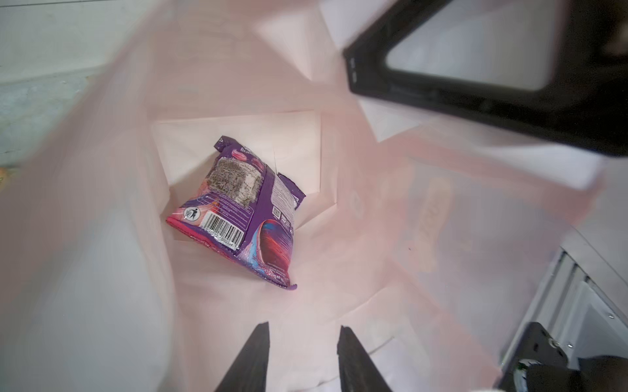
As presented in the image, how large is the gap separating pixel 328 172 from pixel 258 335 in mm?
294

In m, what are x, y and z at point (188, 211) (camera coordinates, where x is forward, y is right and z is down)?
(0.213, -0.113, 0.005)

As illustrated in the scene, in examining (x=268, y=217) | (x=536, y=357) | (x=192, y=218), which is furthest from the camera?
(x=536, y=357)

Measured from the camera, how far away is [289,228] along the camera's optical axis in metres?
0.270

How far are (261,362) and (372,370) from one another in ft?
0.116

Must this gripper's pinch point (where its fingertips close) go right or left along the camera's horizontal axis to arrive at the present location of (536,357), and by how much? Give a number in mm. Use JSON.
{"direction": "right", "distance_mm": 348}

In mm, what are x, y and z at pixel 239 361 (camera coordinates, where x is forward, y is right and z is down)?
(69, -21, 46)

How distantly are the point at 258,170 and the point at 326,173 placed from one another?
127mm

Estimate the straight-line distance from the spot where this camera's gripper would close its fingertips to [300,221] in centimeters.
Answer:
24.0

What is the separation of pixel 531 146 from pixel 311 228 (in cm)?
27.8

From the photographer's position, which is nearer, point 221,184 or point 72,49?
point 221,184

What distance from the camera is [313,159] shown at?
34.7 cm

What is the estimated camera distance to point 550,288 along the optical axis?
0.413 metres

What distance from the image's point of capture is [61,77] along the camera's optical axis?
1.039ft

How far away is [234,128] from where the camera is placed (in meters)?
0.295

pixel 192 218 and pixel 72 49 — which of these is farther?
pixel 72 49

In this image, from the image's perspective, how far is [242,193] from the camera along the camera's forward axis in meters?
0.243

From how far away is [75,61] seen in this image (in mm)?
333

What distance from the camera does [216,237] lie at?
20.7cm

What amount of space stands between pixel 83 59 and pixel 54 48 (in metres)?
0.042

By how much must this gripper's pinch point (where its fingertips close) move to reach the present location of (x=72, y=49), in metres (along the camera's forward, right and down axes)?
(0.246, -0.362, -0.281)

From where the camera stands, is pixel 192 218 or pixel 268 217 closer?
pixel 192 218

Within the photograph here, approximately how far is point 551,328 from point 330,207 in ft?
1.437

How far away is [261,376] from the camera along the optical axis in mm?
74

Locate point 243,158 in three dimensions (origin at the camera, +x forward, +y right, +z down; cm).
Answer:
(26.9, -7.6, -5.5)

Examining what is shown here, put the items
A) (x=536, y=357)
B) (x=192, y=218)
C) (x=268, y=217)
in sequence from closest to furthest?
(x=192, y=218)
(x=268, y=217)
(x=536, y=357)
